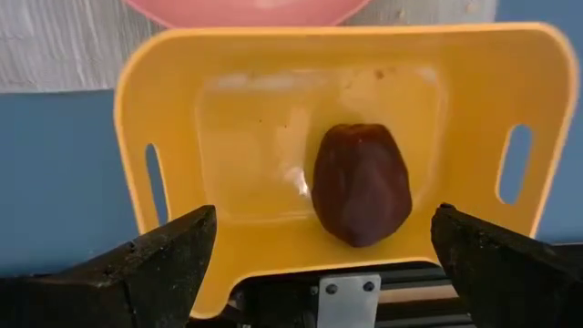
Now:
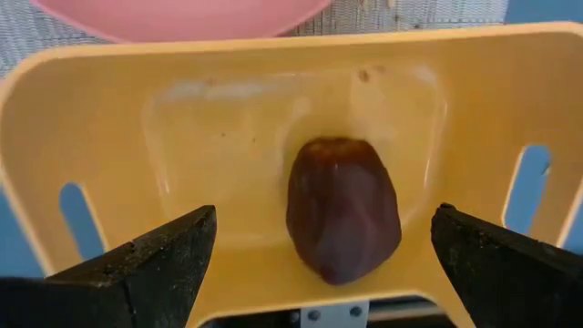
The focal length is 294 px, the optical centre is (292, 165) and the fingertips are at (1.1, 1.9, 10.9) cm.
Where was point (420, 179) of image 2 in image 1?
[427, 163]
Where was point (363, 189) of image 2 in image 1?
[382, 164]
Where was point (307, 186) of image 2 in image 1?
[334, 160]
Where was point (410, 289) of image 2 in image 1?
[421, 255]
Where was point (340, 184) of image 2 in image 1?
[362, 158]
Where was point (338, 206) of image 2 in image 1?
[361, 177]
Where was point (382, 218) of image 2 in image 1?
[398, 186]
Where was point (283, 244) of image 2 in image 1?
[308, 219]
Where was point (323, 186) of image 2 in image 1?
[348, 160]
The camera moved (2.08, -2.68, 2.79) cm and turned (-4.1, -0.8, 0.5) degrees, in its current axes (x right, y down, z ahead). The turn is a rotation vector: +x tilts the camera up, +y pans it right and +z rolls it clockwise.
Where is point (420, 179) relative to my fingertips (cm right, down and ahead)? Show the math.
In image 1: (427, 163)
Lens distortion: small
Without the rotation = (427, 163) rotated by (4.1, 0.8, -0.5) degrees = (432, 141)
Parallax in y = 141 - 179 = -38 px
Pixels from centre = 141 - 165 = -24 px
Depth = (focal length * move down - pixels from centre * move ahead) / parallax = (294 * (-2.68) - (-24) * 2.79) / (-38) = (-787.92 - (-66.96)) / (-38) = -720.96 / (-38) = 19.0 cm
Right of the camera = (x - centre x) * depth / focal length = (420 - 292) * 19.0 / 294 = 8.3 cm
Down from the camera = (y - centre y) * depth / focal length = (179 - 165) * 19.0 / 294 = 0.9 cm
Offset = (right, down, depth) - fingertips = (8.3, 0.9, 19.0) - (1.1, 1.9, 10.9) = (7.2, -1.0, 8.1) cm
Between the fingers? no
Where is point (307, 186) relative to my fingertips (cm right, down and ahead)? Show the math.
In image 1: (334, 160)
Lens distortion: small
Without the rotation = (334, 160) rotated by (4.1, 0.8, -0.5) degrees = (338, 138)
Parallax in y = 138 - 186 = -48 px
Pixels from centre = 138 - 165 = -27 px
Depth = (focal length * move down - pixels from centre * move ahead) / parallax = (294 * (-2.68) - (-27) * 2.79) / (-48) = (-787.92 - (-75.33)) / (-48) = -712.59 / (-48) = 14.8 cm
Right of the camera = (x - centre x) * depth / focal length = (307 - 292) * 14.8 / 294 = 0.8 cm
Down from the camera = (y - centre y) * depth / focal length = (186 - 165) * 14.8 / 294 = 1.1 cm
Offset = (right, down, depth) - fingertips = (0.8, 1.1, 14.8) - (1.1, 1.9, 10.9) = (-0.3, -0.8, 3.9) cm
Between the fingers? no
